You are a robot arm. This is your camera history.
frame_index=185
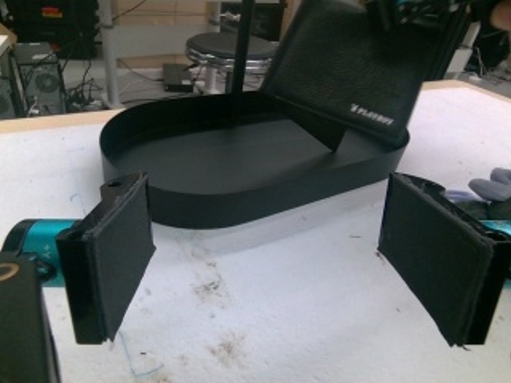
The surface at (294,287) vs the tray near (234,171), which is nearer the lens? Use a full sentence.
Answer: For the surface at (294,287) versus the tray near (234,171), closer to the camera is the surface at (294,287).
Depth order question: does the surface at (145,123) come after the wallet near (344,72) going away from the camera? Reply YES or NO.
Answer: YES.
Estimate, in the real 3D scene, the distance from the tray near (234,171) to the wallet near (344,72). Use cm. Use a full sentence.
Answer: The distance from the tray near (234,171) to the wallet near (344,72) is 11.6 cm.
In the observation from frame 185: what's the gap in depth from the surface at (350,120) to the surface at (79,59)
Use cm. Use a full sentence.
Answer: Seen from the camera, the surface at (79,59) lies further off than the surface at (350,120) by about 208.2 cm.
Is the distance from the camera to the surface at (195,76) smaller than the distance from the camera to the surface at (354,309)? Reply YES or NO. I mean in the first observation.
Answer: NO.
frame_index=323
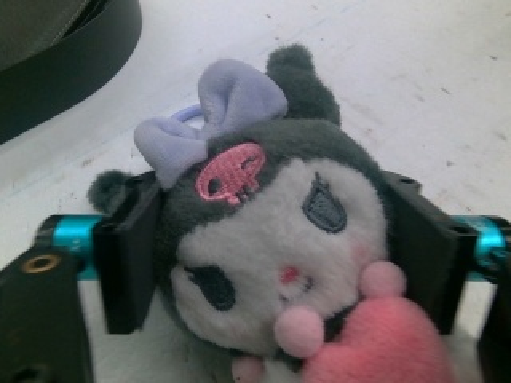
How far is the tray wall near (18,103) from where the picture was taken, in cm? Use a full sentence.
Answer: The distance from the camera to the tray wall near (18,103) comes out to 13.3 cm.
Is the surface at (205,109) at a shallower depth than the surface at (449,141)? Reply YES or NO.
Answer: YES.
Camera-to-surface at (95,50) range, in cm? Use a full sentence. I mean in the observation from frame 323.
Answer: The z-distance from the camera to the surface at (95,50) is 14.6 cm.
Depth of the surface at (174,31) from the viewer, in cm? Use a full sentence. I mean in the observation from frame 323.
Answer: By my estimate, the surface at (174,31) is 18.5 cm from the camera.
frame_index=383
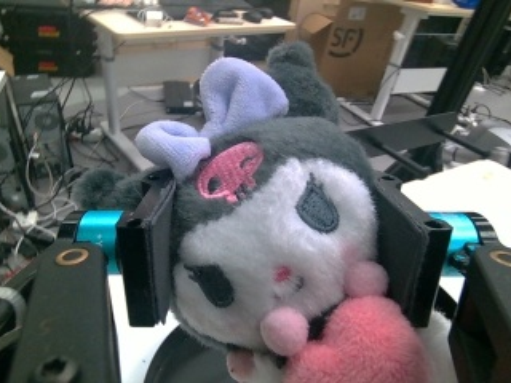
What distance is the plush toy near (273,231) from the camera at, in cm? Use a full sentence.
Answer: The plush toy near (273,231) is at a depth of 7.7 cm.
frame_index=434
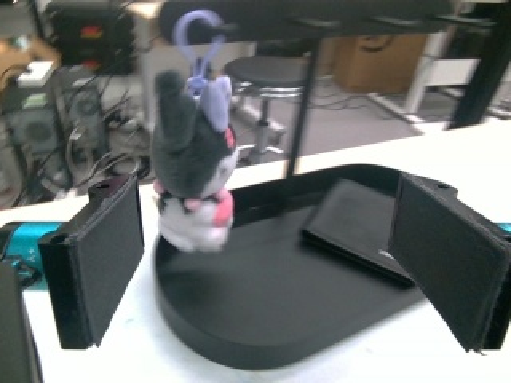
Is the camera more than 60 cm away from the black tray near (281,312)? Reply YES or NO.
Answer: NO.
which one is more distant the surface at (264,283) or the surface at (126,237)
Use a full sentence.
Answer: Between the surface at (264,283) and the surface at (126,237), the more distant from the lens is the surface at (264,283).
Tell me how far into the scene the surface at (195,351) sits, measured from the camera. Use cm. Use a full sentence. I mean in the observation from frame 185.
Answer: The camera is separated from the surface at (195,351) by 16.4 cm.
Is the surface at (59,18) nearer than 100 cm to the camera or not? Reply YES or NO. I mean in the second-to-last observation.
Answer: NO.
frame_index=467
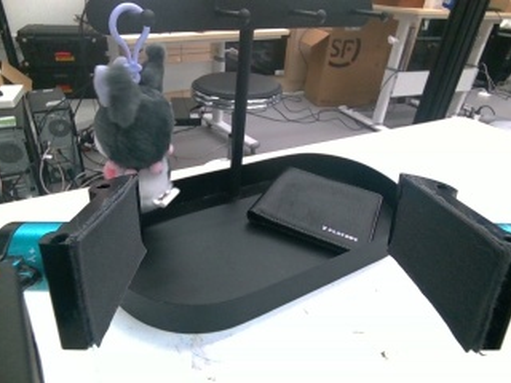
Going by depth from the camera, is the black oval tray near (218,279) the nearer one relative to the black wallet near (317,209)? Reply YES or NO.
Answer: YES.
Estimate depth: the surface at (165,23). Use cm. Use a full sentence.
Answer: The surface at (165,23) appears at a camera distance of 23.7 cm.
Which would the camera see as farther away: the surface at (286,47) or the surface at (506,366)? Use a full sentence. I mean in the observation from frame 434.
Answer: Of the two, the surface at (286,47) and the surface at (506,366), the farther is the surface at (286,47).
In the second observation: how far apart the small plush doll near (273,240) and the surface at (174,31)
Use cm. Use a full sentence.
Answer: The distance of the small plush doll near (273,240) from the surface at (174,31) is about 16.0 cm.
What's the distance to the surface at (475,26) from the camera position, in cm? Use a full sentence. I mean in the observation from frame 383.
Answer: The surface at (475,26) is at a depth of 116.6 cm.
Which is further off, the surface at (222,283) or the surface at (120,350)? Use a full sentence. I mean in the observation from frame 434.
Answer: Seen from the camera, of the surface at (222,283) and the surface at (120,350) the further one is the surface at (222,283).
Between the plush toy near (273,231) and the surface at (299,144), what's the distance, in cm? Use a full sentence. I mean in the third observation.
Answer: The distance of the plush toy near (273,231) from the surface at (299,144) is about 2.4 cm.
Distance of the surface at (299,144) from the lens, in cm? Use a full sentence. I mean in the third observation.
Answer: The depth at the surface at (299,144) is 8.7 cm.
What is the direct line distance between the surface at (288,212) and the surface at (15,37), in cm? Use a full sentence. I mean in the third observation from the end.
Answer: In the real scene, the surface at (288,212) and the surface at (15,37) are separated by 260.4 cm, point to point.
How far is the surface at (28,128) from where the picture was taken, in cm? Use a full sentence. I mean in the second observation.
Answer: By my estimate, the surface at (28,128) is 14.3 cm from the camera.
